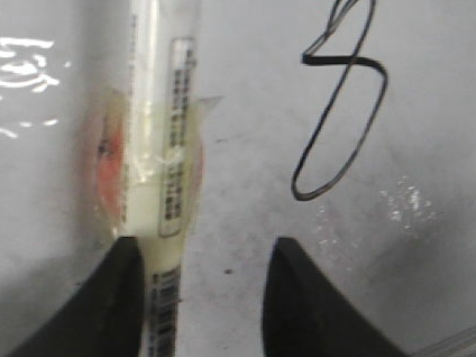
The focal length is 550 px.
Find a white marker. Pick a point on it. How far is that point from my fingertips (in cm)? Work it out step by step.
Where the fingertips would meet: pixel (207, 276), depth ≈ 11.6 cm
White marker: pixel (159, 172), depth ≈ 12.0 cm
Forward = object depth − fingertip depth = 12.0 − 11.6 = 0.4 cm
Right of the fingertips ≈ -1.0 cm
Down from the fingertips ≈ -2.1 cm
Straight-line distance = √(forward² + right² + down²) = √(0.4² + (-1.0)² + (-2.1)²) = 2.4 cm
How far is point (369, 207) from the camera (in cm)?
21.7
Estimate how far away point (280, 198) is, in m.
0.186
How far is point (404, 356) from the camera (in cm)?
7.5
